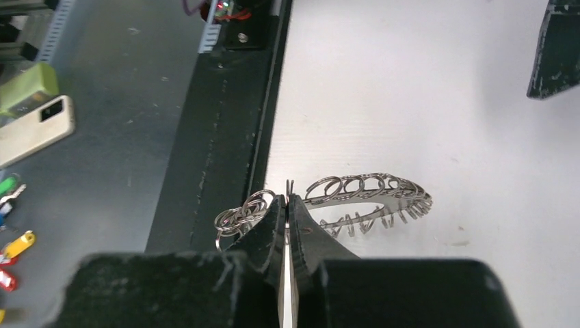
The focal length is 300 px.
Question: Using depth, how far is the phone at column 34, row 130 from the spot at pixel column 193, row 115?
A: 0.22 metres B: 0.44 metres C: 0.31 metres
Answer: C

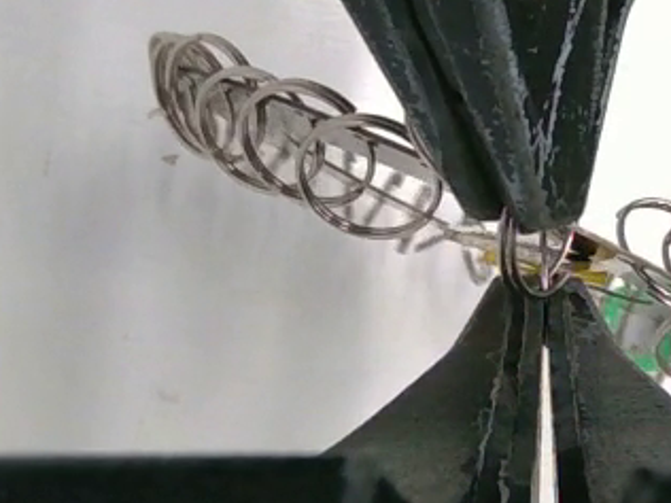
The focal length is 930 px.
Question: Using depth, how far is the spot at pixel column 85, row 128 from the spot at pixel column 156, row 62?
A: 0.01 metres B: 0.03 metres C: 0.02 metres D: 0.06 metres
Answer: B

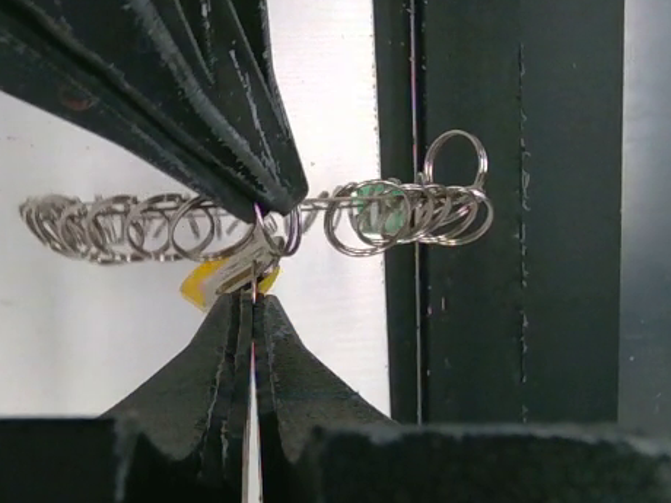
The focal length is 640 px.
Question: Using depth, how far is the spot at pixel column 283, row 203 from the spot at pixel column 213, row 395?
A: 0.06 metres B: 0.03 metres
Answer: A

